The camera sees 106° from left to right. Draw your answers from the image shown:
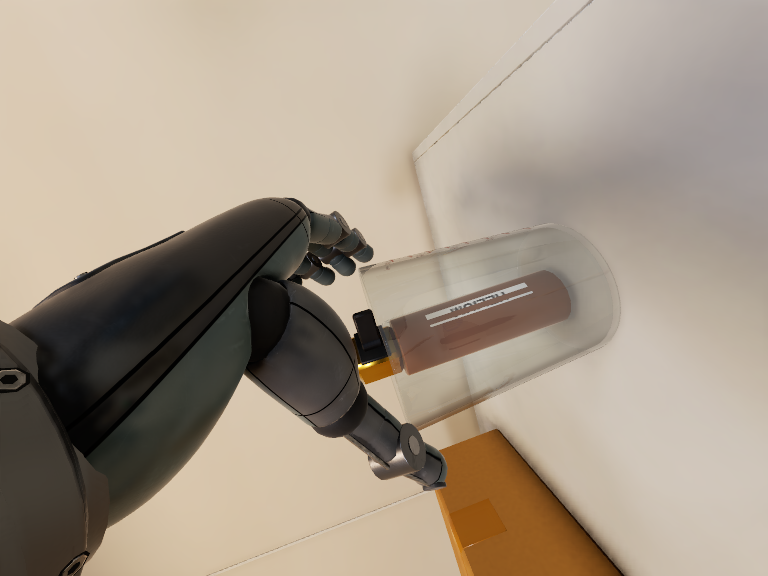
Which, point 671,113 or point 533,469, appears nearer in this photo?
point 671,113

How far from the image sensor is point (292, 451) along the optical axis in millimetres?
541

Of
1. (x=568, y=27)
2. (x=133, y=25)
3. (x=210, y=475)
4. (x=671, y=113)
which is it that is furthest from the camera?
(x=210, y=475)

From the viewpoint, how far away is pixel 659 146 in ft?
0.432

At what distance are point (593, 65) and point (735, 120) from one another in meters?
0.071

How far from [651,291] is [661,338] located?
0.089 feet

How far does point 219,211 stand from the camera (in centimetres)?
44.4

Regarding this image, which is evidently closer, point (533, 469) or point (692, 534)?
point (692, 534)

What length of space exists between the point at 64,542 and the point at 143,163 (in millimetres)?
528

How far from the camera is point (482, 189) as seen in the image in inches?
11.47

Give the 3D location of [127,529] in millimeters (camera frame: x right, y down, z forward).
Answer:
(-462, 435, 521)

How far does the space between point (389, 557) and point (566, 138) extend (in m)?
0.813

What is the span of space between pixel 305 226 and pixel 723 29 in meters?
0.168

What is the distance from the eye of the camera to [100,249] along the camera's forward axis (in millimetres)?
430

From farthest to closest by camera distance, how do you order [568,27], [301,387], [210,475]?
[210,475], [568,27], [301,387]

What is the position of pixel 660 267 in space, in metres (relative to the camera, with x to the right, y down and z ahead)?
(0.141, -0.010, 0.148)

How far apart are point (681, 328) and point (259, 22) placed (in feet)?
1.880

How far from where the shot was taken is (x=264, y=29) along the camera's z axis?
409mm

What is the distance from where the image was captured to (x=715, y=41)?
4.12 inches

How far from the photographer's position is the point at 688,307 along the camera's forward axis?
141 millimetres

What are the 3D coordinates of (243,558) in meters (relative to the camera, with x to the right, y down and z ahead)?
(-0.276, 0.532, 0.569)

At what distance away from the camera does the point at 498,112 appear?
0.232 meters

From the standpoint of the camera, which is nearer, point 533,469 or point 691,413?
point 691,413
